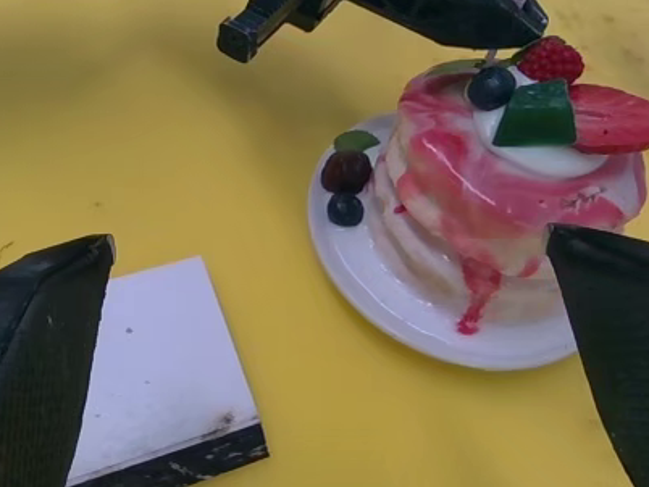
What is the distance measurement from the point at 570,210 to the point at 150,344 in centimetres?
13.7

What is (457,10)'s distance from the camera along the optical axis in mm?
198

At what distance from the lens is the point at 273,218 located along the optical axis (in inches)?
9.88

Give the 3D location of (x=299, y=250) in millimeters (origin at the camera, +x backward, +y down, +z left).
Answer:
(-245, 3, 10)

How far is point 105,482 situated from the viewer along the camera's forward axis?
18.5cm

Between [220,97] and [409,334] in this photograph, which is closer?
[409,334]

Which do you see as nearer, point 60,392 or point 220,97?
point 60,392

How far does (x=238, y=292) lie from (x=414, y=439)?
0.253ft

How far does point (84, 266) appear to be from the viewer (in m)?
0.087

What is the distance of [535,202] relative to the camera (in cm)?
18.6

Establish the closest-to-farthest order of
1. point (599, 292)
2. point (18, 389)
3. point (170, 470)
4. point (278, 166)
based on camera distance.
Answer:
point (18, 389) < point (599, 292) < point (170, 470) < point (278, 166)

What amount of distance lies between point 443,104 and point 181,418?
0.421 ft

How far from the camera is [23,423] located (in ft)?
0.222

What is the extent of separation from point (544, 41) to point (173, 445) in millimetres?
169

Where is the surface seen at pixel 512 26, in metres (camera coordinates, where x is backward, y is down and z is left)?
(-0.198, -0.069, -0.059)

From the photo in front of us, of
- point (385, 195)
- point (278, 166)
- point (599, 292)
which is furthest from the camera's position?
point (278, 166)

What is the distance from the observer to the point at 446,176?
19.3 cm

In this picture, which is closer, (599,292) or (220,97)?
(599,292)

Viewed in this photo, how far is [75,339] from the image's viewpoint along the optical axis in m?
0.084

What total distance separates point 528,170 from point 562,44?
0.044 metres

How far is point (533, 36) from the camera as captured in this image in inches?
7.86

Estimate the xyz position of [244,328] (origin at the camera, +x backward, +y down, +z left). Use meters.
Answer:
(-0.223, 0.029, 0.029)
